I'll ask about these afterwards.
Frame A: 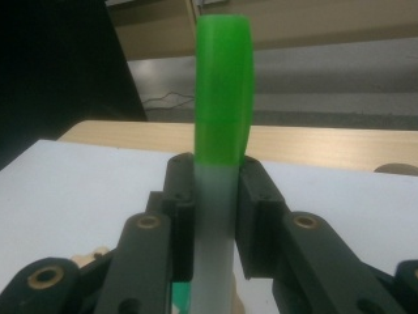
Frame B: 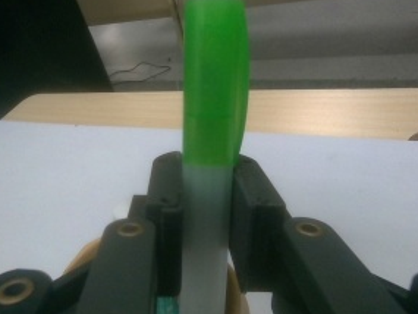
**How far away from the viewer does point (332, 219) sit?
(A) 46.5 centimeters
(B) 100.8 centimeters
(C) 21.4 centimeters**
C

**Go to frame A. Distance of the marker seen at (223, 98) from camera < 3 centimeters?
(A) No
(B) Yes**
A

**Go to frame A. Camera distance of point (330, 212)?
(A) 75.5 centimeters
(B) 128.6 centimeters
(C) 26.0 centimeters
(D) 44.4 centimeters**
C

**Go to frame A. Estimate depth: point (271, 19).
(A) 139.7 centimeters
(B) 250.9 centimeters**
A

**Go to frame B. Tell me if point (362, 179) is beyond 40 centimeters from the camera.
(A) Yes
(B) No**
B

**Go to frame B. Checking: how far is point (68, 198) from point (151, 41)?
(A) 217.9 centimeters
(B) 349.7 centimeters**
A

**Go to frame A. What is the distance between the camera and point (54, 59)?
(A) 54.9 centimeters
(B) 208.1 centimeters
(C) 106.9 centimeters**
C

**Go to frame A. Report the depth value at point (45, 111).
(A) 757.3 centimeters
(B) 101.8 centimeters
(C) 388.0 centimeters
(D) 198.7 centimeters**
B

